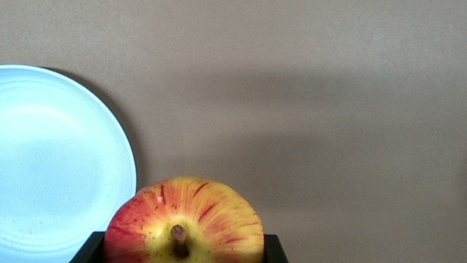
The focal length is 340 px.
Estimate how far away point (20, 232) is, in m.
0.33
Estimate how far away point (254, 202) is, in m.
0.35
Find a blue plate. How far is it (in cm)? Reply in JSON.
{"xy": [29, 165], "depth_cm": 32.0}
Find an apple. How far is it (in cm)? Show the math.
Pixel: (184, 241)
Endpoints: (103, 257), (262, 257)
Span in the image = 262 - 103 = 159 px
Real span ≈ 6.2 cm
Depth = focal length × real span / span in the image = 340 × 6.2 / 159 = 13.3 cm
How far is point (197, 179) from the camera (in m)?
0.14
